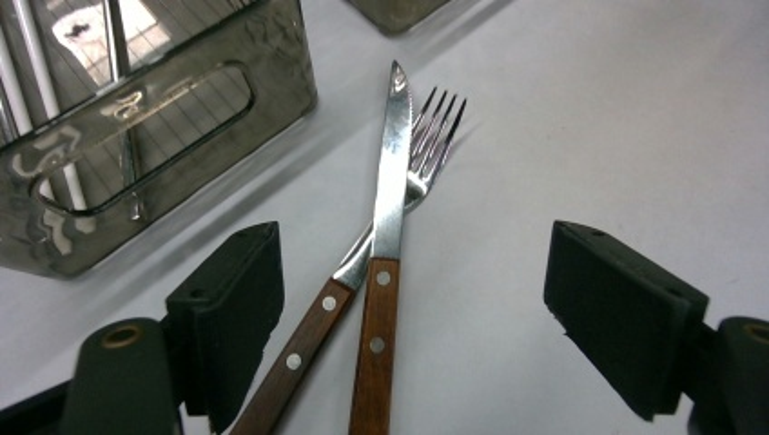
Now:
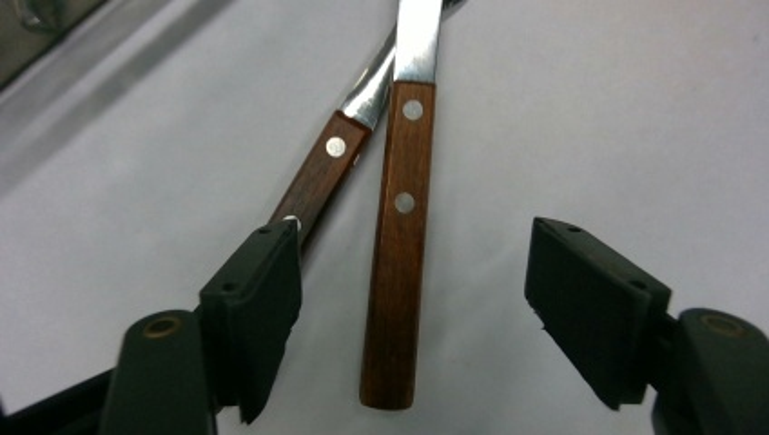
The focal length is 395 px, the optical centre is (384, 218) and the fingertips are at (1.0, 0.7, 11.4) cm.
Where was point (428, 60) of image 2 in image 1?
[395, 243]
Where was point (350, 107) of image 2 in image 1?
[340, 275]
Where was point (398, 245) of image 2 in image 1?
[372, 378]
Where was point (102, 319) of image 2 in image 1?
out of view
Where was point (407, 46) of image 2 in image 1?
[380, 232]
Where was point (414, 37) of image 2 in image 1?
[385, 226]
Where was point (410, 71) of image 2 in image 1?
[382, 250]
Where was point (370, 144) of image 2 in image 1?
[354, 300]
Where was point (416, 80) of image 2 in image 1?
[386, 257]
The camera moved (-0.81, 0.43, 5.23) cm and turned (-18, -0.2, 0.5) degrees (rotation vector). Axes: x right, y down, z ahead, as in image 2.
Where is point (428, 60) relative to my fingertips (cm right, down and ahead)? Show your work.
Same point in image 1: (395, 243)
Lens distortion: small
Without the rotation = (395, 243) rotated by (18, 0.2, -0.5) degrees = (396, 117)
Disparity in y = 117 - 60 = 57 px
Pixels from centre = 117 - 218 = -101 px
Depth = (focal length · move down - pixels from centre · move ahead) / disparity = (395 · 0.43 - (-101) · 5.23) / 57 = (169.85 - (-528.23)) / 57 = 698.08 / 57 = 12.2 cm
Right of the camera = (x - centre x) · depth / focal length = (428 - 384) · 12.2 / 395 = 1.4 cm
Down from the camera = (y - centre y) · depth / focal length = (60 - 218) · 12.2 / 395 = -4.9 cm
From the fingertips = (right, down, depth) - fingertips = (1.4, -4.9, 12.2) - (1.0, 0.7, 11.4) = (0.4, -5.6, 0.8) cm
Between the fingers? no
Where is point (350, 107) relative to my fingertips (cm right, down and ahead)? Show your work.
Same point in image 1: (340, 275)
Lens distortion: small
Without the rotation = (340, 275) rotated by (18, 0.2, -0.5) degrees = (341, 150)
Disparity in y = 150 - 107 = 43 px
Pixels from centre = 150 - 218 = -68 px
Depth = (focal length · move down - pixels from centre · move ahead) / disparity = (395 · 0.43 - (-68) · 5.23) / 43 = (169.85 - (-355.64)) / 43 = 525.49 / 43 = 12.2 cm
Right of the camera = (x - centre x) · depth / focal length = (350 - 384) · 12.2 / 395 = -1.1 cm
Down from the camera = (y - centre y) · depth / focal length = (107 - 218) · 12.2 / 395 = -3.4 cm
From the fingertips = (right, down, depth) - fingertips = (-1.1, -3.4, 12.2) - (1.0, 0.7, 11.4) = (-2.1, -4.1, 0.8) cm
Between the fingers? no
